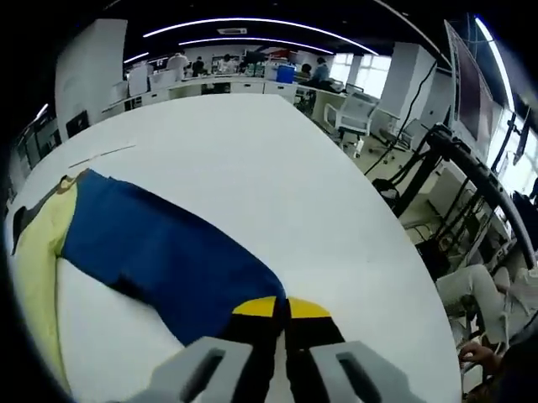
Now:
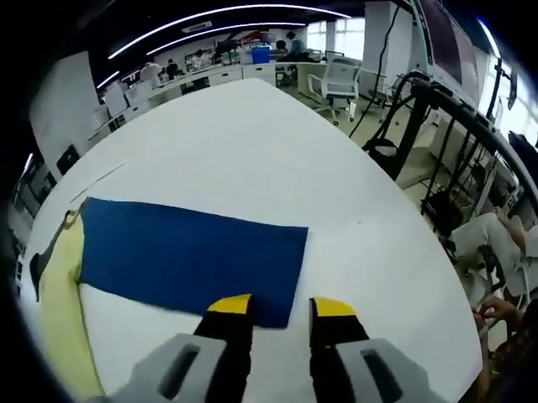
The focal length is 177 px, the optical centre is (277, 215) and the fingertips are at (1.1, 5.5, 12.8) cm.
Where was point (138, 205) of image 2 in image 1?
[136, 190]
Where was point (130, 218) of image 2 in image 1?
[126, 203]
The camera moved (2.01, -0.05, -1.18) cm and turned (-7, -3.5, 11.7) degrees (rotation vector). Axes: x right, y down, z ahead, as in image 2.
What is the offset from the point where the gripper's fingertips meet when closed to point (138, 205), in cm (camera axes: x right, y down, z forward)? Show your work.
Same point in image 1: (136, 190)
Lens distortion: too large to triangulate
Depth ≈ 19.5 cm
Right of the camera ≈ -19.9 cm
Down from the camera ≈ -1.5 cm
Offset = (right, down, depth) - fingertips = (-19.9, -1.5, 19.5) - (1.1, 5.5, 12.8) = (-21.0, -7.0, 6.7) cm
Between the fingers? no
